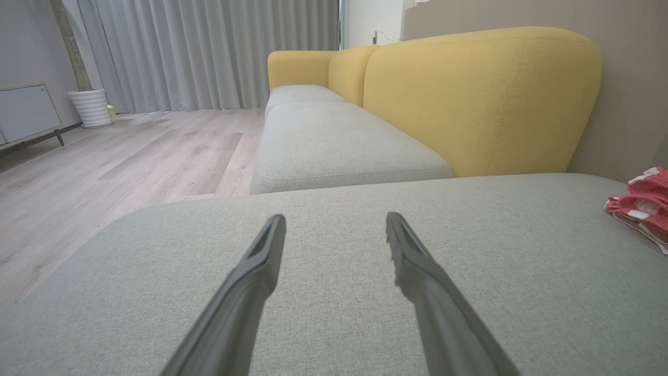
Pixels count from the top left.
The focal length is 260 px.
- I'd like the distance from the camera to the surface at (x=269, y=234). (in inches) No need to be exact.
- 4 in.
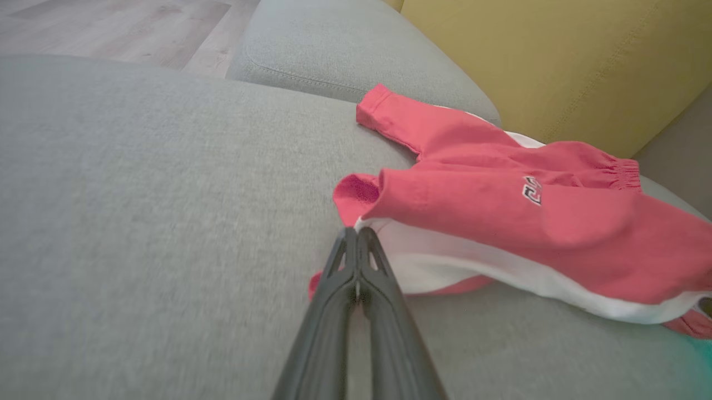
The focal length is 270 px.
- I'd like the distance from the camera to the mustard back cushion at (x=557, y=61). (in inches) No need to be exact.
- 20 in.
